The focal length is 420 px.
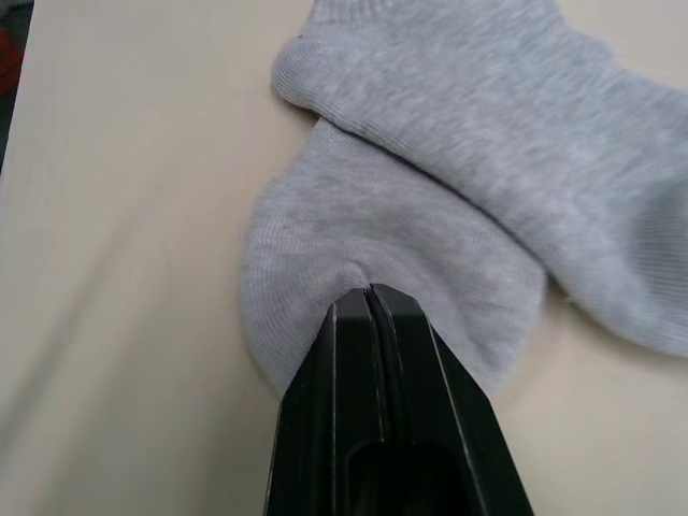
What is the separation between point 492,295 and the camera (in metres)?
0.098

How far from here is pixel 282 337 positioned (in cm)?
10.0

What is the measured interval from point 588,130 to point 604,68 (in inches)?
1.05

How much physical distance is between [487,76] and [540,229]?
0.051 metres

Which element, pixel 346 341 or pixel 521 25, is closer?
pixel 346 341

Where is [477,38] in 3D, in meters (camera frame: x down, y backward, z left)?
(-0.067, -0.130, -0.041)

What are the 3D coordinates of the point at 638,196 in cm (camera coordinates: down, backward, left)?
(-1.5, -10.8, -7.6)

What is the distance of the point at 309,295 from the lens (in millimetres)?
102

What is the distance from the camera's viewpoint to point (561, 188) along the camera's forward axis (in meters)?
0.106

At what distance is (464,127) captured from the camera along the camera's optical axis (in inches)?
4.43

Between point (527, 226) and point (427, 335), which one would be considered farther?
point (527, 226)

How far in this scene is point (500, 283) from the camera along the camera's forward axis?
0.323 feet

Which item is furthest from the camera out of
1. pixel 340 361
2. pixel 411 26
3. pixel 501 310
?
pixel 411 26

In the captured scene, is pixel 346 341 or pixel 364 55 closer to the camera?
pixel 346 341

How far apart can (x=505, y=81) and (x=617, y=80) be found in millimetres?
35

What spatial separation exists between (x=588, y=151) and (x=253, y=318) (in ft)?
0.323

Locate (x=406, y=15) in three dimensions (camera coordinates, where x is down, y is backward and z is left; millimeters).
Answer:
(-79, -139, -21)

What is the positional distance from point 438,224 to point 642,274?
0.050m

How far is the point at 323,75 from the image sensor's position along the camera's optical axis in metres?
0.127

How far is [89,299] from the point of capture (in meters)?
0.122

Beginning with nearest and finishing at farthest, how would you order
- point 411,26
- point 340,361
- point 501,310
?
point 340,361
point 501,310
point 411,26

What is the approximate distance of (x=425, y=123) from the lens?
0.114 metres

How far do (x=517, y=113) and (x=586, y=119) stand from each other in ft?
0.067
